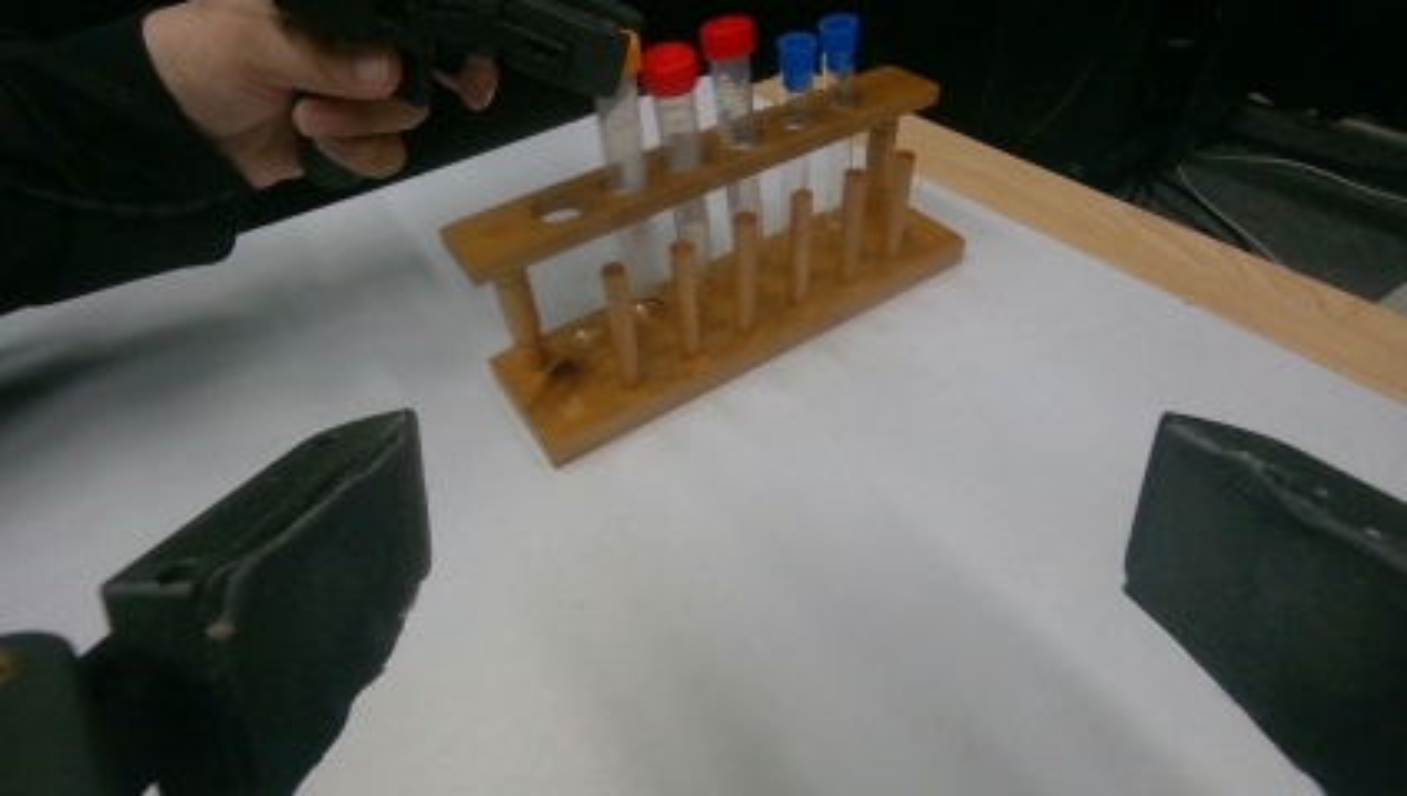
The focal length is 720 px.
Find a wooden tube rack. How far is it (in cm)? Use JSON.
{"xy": [598, 373], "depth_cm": 31.9}
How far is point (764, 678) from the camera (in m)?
0.23
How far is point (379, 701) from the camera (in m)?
0.23
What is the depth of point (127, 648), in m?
0.06
